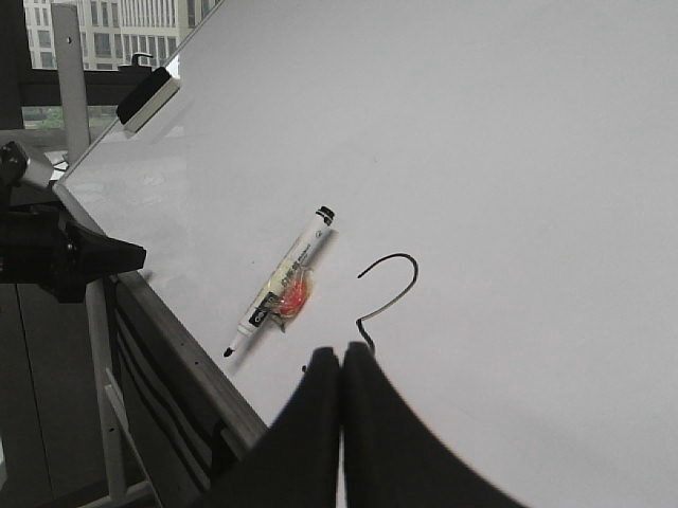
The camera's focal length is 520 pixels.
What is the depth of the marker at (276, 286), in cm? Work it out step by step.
Actual span ≈ 13.7 cm
Edge pixels: (227, 356), (331, 210)
Span in pixels = √((331 − 227)² + (356 − 210)²) = 179 px
Distance from the camera = focal length × actual span / span in pixels = 520 × 13.7 / 179 = 39.8 cm
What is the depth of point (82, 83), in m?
0.836
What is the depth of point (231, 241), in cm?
50.9
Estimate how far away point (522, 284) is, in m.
0.305
